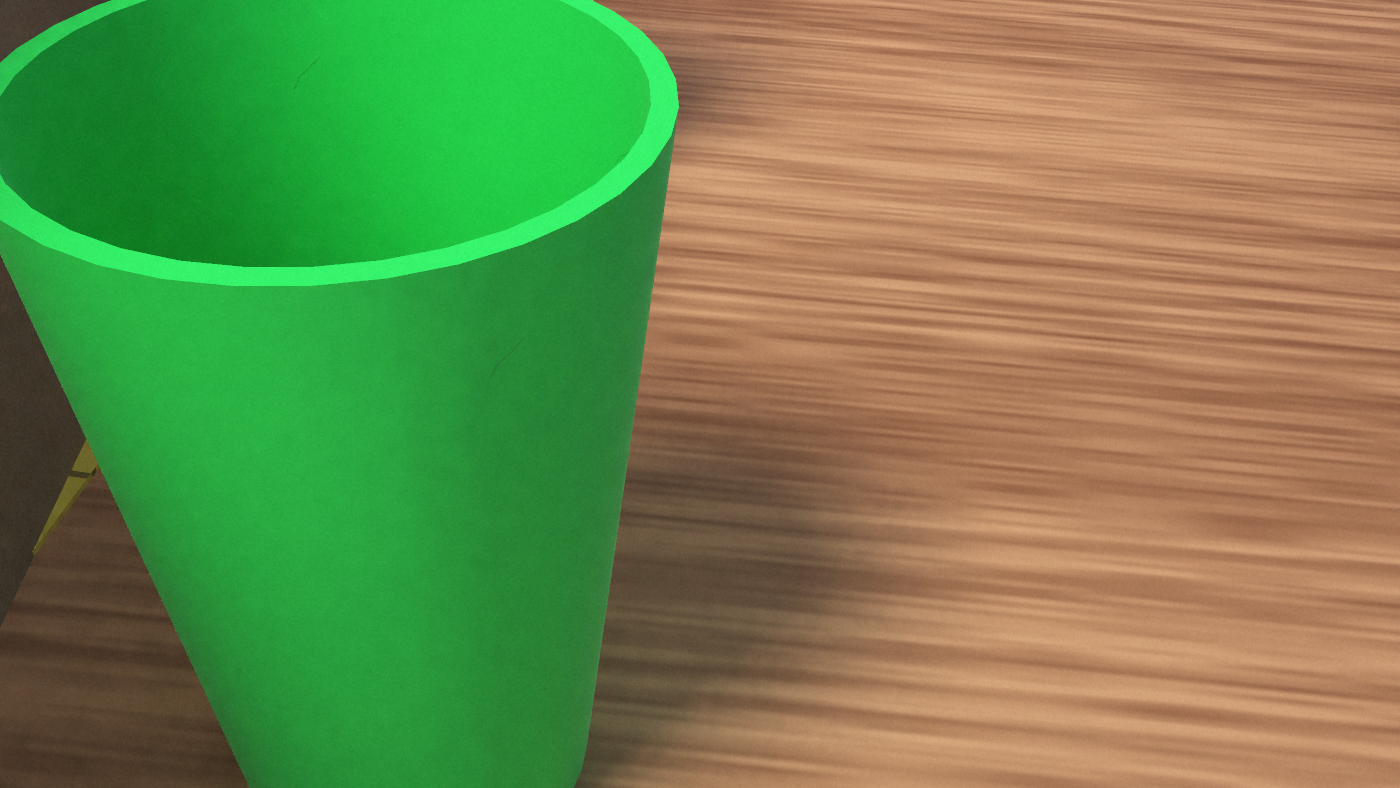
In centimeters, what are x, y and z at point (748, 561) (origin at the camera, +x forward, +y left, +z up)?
(25.2, -0.9, -3.0)

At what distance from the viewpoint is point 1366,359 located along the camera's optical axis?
1.011 ft

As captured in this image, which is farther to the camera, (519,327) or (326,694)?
(326,694)

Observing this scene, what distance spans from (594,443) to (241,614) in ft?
0.144

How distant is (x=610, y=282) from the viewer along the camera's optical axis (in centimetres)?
14.3

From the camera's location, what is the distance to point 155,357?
0.129 m

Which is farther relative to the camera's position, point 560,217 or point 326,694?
point 326,694

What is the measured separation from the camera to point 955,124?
1.269ft

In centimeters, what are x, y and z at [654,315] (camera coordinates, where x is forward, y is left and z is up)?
(31.1, 1.0, 1.7)

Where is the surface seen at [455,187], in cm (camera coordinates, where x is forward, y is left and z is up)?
(19.2, 3.4, 2.8)

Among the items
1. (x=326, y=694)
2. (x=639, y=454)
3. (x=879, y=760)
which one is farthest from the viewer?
(x=639, y=454)

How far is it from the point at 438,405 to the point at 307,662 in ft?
0.144

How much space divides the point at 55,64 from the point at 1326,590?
0.221m

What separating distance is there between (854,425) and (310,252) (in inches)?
4.97

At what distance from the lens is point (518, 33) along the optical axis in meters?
0.177

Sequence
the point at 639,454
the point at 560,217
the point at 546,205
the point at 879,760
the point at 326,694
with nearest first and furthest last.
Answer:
1. the point at 560,217
2. the point at 326,694
3. the point at 546,205
4. the point at 879,760
5. the point at 639,454

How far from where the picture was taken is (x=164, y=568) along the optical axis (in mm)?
160

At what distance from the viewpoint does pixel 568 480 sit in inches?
6.18

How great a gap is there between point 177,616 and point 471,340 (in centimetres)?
6.4

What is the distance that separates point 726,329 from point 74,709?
0.493ft

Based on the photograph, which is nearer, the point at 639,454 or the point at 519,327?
the point at 519,327

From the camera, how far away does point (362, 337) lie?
12.7cm

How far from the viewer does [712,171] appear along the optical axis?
0.361m
